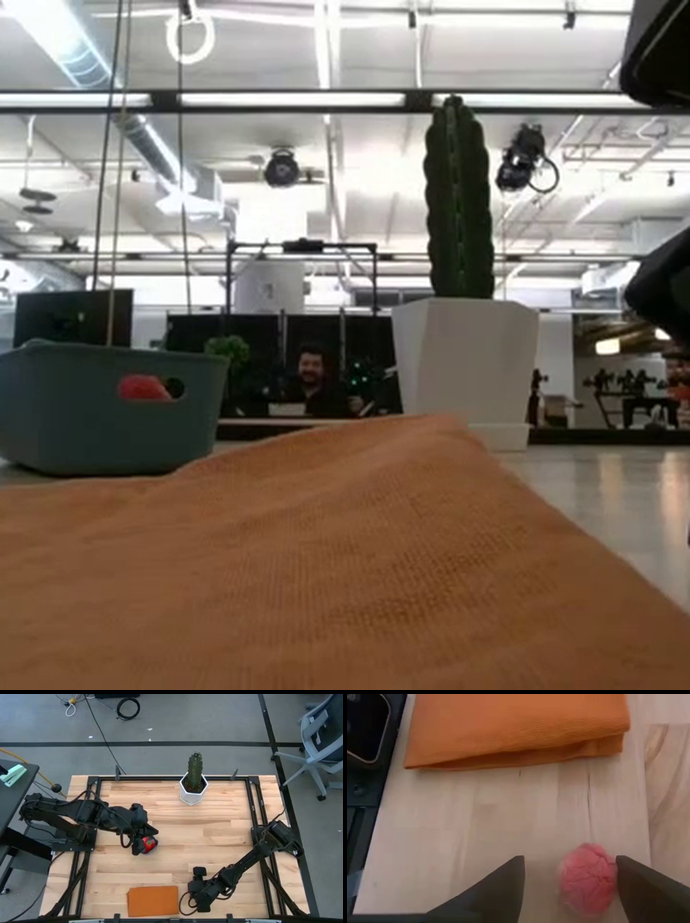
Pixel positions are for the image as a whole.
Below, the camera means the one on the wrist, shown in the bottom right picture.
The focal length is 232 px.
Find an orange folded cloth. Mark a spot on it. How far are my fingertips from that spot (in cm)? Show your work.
Where the fingertips would meet: pixel (574, 863), depth ≈ 10.9 cm
Orange folded cloth: pixel (515, 726), depth ≈ 10.5 cm
Ahead = object depth - fingertip depth = 10.5 - 10.9 = -0.4 cm
Right of the fingertips ≈ -2.7 cm
Down from the fingertips ≈ -6.3 cm
Distance = √(ahead² + right² + down²) = √((-0.4)² + (-2.7)² + (-6.3)²) = 6.9 cm
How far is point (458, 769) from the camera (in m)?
0.120
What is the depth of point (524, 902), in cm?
9.8
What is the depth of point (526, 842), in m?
0.107
